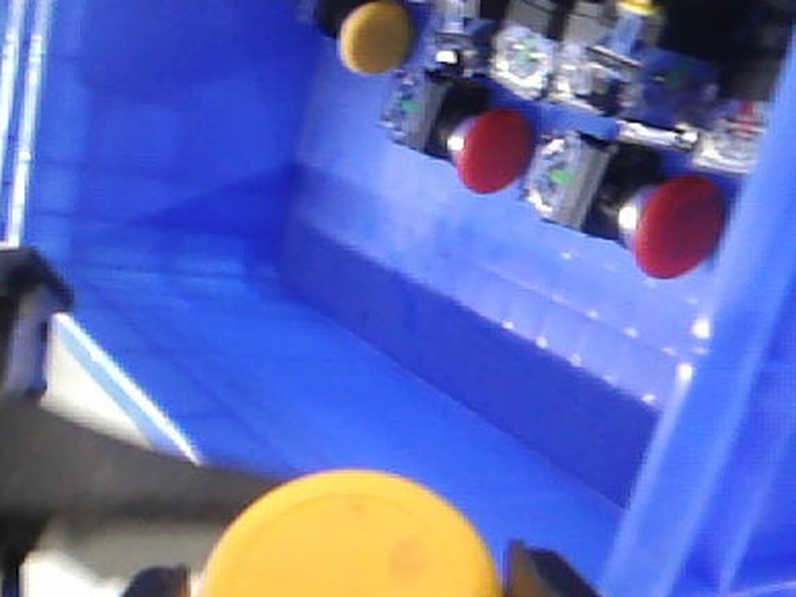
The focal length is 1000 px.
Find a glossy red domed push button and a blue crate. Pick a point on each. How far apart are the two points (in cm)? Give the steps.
Glossy red domed push button: at (675, 236), depth ≈ 36.7 cm
Blue crate: at (743, 442), depth ≈ 19.3 cm
Gap in the image plane ≈ 7.5 cm
Depth gap = 36.7 − 19.3 = 17.4 cm
Total distance = √(gap in the image plane² + depth gap²) = √(7.5² + 17.4²) = 18.9 cm
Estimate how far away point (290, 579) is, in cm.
10.9
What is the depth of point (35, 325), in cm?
20.1
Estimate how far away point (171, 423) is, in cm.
40.3
